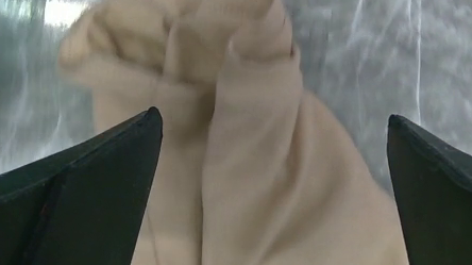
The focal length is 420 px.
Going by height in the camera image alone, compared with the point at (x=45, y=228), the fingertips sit higher.
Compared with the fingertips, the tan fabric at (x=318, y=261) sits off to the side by 2.4cm right.
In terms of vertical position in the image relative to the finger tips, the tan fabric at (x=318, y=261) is further down.
